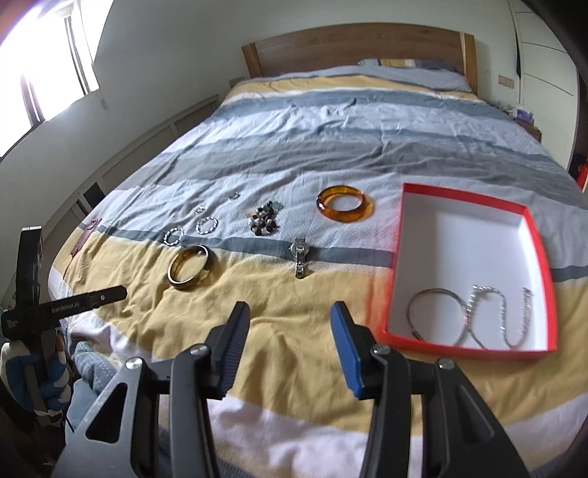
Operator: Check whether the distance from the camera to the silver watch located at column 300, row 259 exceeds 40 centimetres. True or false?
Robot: False.
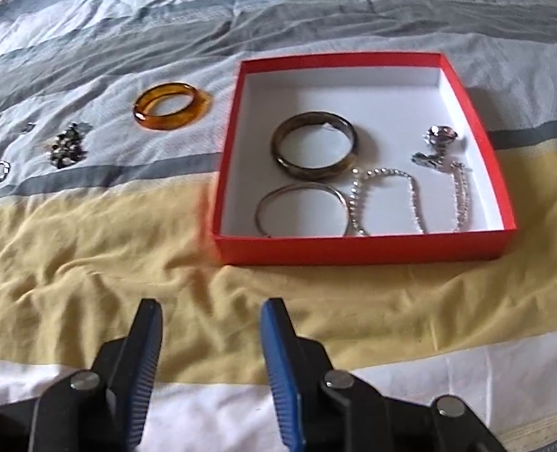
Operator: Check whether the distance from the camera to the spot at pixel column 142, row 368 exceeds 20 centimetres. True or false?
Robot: False.
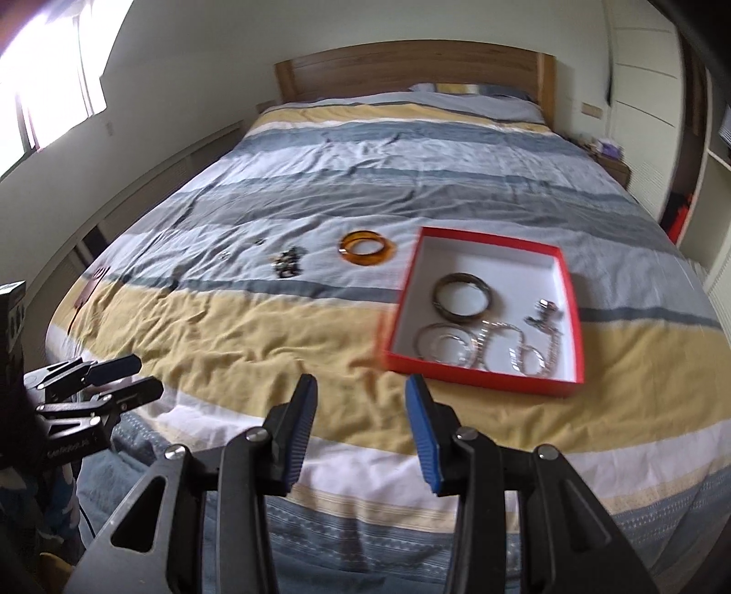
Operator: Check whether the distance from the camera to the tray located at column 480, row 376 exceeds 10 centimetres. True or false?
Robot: True.
